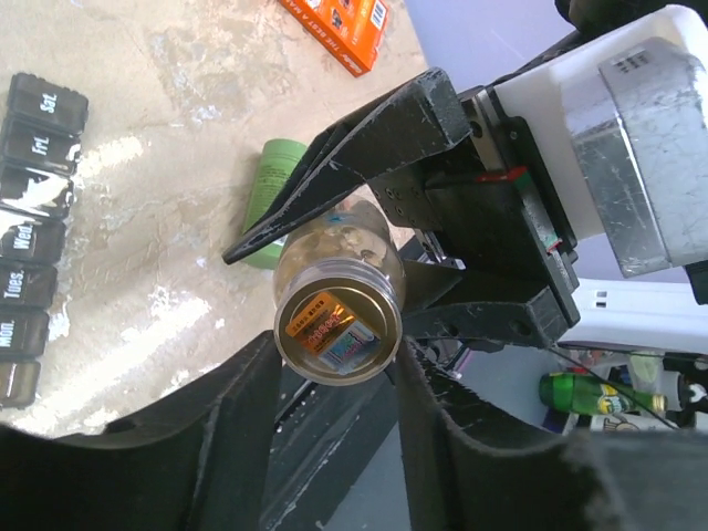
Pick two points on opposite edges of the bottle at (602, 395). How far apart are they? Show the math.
Physical span ≈ 5.1 cm
Edges: (601, 413), (604, 382)
Apparent span = √((604 - 601)² + (413 - 382)²) = 31 px
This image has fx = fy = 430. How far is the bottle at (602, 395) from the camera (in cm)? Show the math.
Depth = focal length × physical span / apparent span = 430 × 5.1 / 31 = 70.7 cm
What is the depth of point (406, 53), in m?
0.583
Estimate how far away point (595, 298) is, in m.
0.392
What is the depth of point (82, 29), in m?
0.302
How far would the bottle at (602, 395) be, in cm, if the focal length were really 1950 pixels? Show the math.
Depth = focal length × physical span / apparent span = 1950 × 5.1 / 31 = 320.8 cm
